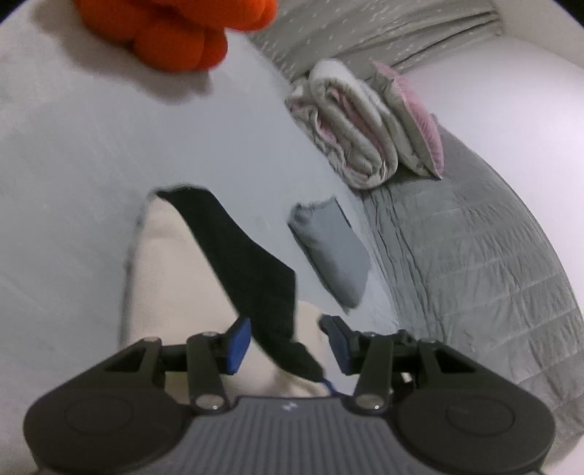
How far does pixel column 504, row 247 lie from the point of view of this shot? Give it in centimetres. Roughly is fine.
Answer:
approximately 73cm
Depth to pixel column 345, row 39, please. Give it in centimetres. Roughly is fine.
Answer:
approximately 166cm
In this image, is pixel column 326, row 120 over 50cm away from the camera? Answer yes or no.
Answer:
yes
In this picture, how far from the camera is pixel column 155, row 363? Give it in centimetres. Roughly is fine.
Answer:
approximately 8cm
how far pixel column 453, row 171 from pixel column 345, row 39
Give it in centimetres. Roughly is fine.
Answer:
approximately 155cm
